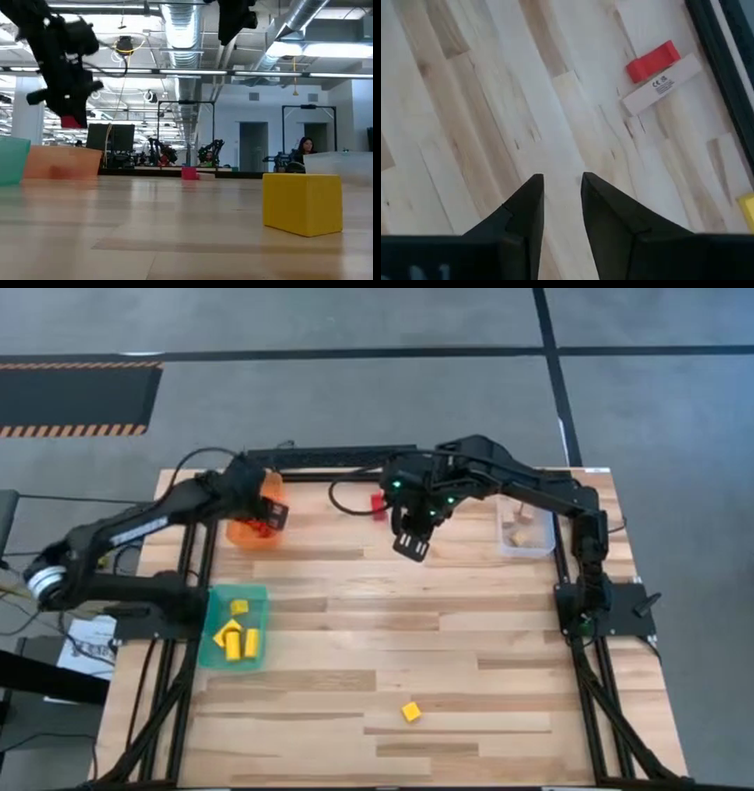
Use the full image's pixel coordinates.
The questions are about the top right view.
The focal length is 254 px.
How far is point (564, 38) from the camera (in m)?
0.37
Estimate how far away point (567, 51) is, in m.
0.37
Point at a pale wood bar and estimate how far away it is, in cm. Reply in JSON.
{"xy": [662, 84], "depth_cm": 36.2}
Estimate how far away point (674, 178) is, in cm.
37.4
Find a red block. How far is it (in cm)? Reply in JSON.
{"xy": [651, 60], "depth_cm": 35.9}
